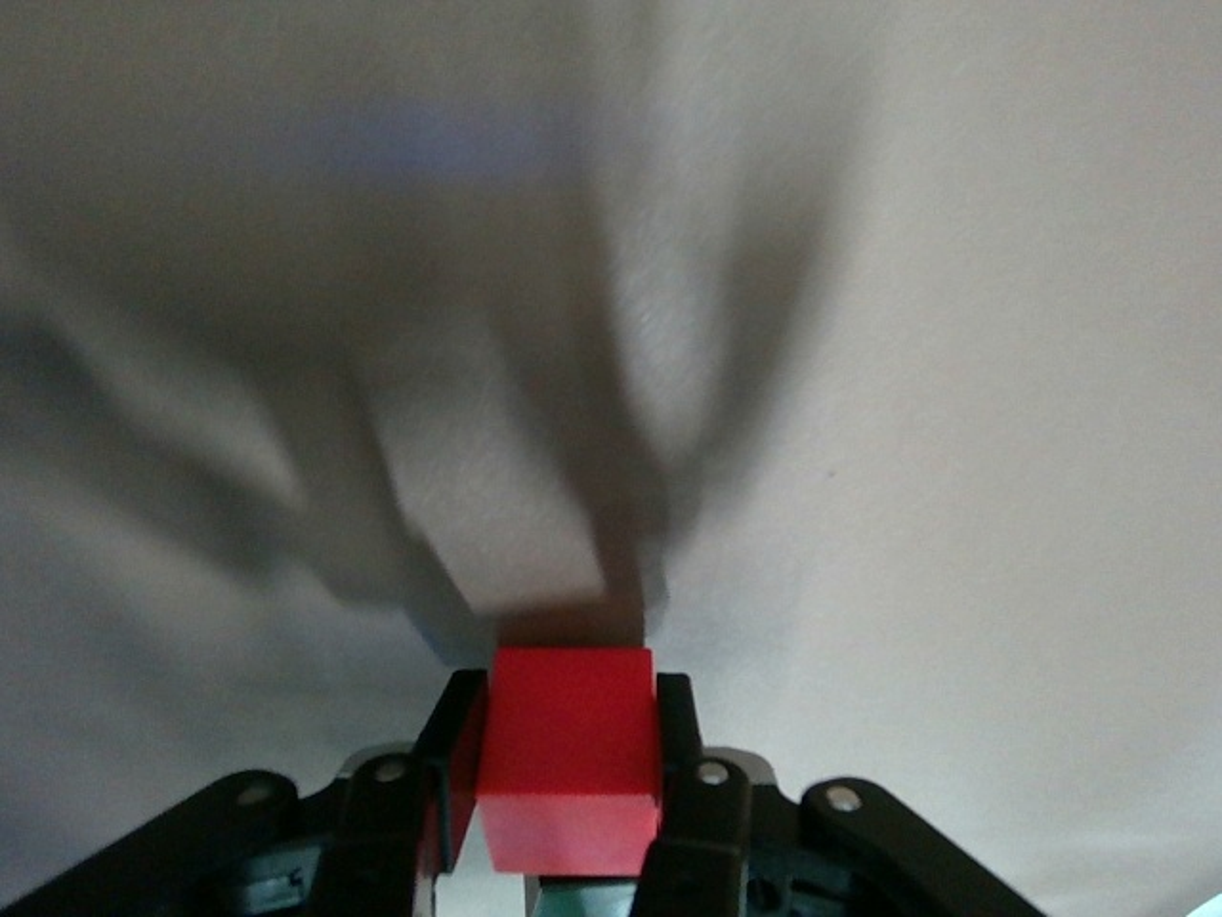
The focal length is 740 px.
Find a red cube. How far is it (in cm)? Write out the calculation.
Pixel: (568, 757)
Edges: (568, 648), (568, 874)
Size in the image = 874 - 648 = 226 px
Actual size ≈ 4.5 cm
Depth = focal length · actual size / size in the image = 740 · 4.5 / 226 = 14.7 cm
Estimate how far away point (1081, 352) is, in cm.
13.1
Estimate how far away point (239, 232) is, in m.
0.098
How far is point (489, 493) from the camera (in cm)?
13.4
